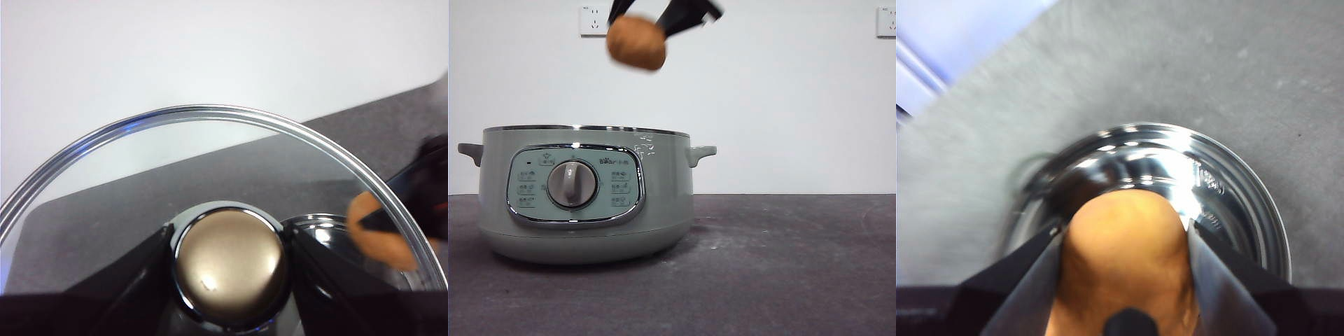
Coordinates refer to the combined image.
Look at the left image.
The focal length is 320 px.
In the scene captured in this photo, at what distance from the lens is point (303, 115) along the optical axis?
0.947 metres

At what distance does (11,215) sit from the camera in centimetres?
15.3

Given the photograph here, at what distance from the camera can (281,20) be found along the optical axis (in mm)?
758

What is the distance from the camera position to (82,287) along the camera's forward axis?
8.2 cm

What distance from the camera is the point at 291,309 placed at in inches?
5.64

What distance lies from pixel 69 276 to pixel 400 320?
0.711 metres

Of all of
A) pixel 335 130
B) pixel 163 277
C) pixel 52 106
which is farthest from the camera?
pixel 335 130

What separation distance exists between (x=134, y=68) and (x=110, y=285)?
70.0 cm

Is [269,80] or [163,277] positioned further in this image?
[269,80]

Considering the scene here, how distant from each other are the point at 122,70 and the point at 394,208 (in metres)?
0.662

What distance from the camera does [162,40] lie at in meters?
0.696

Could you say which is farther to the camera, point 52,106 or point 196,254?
point 52,106

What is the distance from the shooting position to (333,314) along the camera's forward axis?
85 millimetres

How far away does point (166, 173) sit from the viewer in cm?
86.0

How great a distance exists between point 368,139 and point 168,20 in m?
0.578

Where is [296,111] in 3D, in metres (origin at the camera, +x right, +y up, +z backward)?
(0.197, 0.169, -0.931)

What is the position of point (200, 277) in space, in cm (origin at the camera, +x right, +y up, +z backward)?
(-0.9, -3.4, -10.0)
